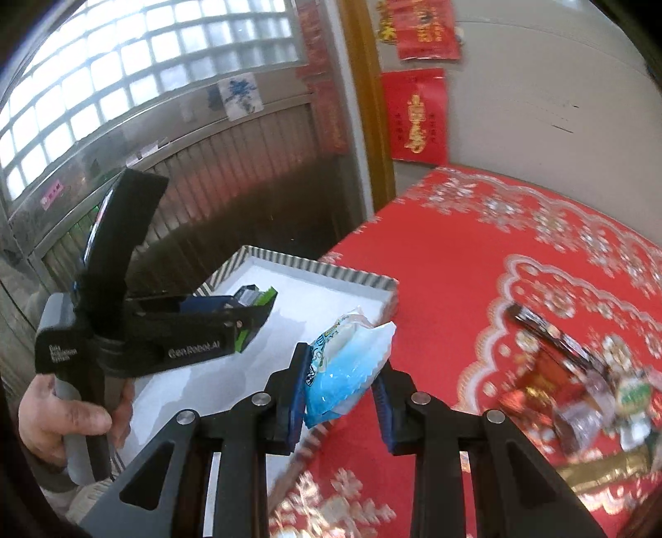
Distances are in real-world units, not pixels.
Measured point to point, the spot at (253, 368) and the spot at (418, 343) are 16.6 centimeters apart.
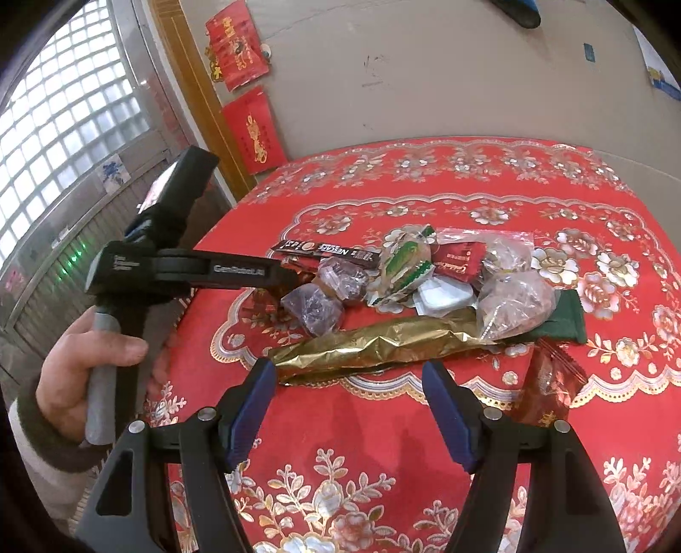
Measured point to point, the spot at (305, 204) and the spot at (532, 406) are 41.8 centimeters apart.
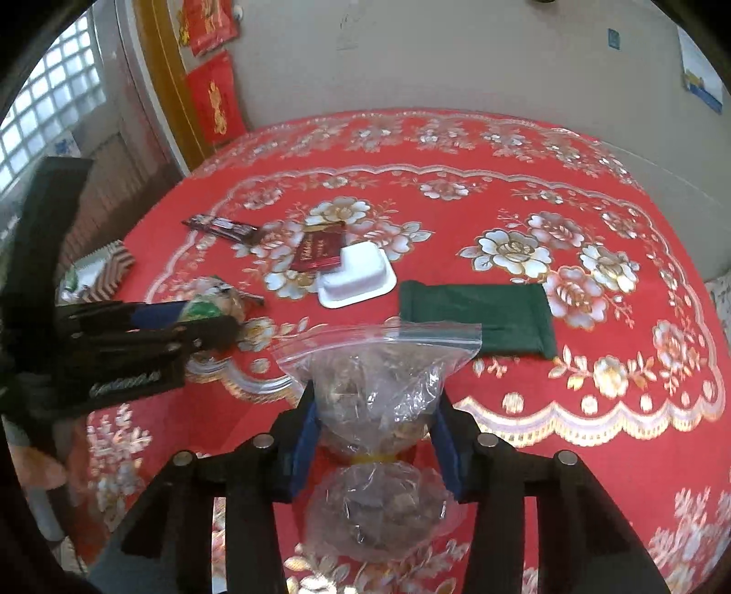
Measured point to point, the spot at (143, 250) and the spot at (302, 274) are 28.8 centimeters apart.
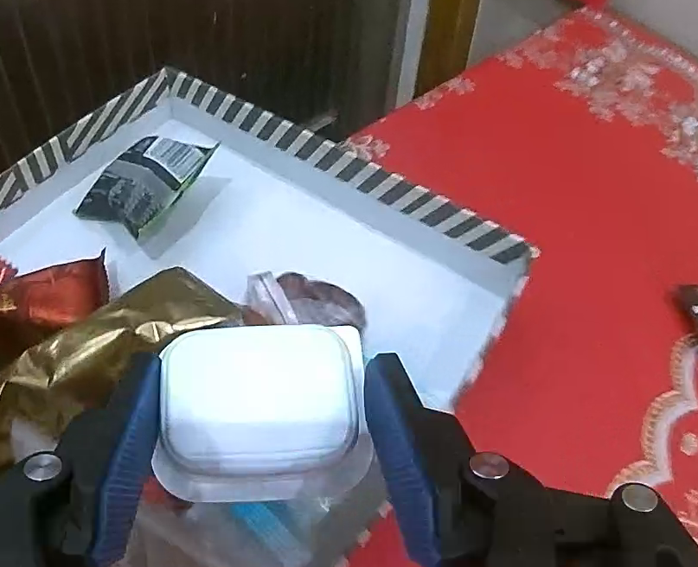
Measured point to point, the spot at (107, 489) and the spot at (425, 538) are 4.8 centimeters apart.
